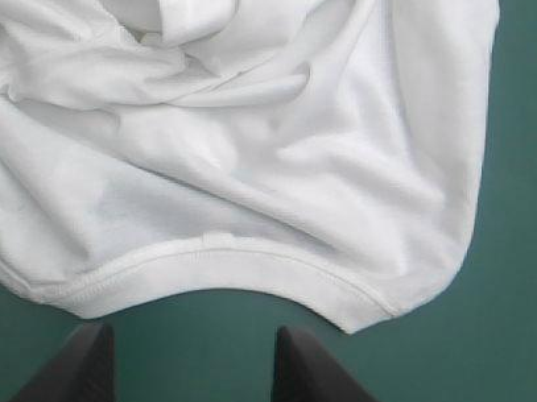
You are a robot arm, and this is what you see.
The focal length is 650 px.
**Question:** Work out how much the end effector should move sideways and vertically to point at the T-shirt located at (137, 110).
[A] 2.7 cm right / 0.1 cm up
[B] 2.7 cm left / 0.1 cm up
**Answer:** [B]

**Question:** Estimate how much forward motion is left before the fingertips come level with the T-shirt.
[A] 37.5 cm
[B] 7.2 cm
[C] 12.5 cm
[D] 21.6 cm
**Answer:** [D]

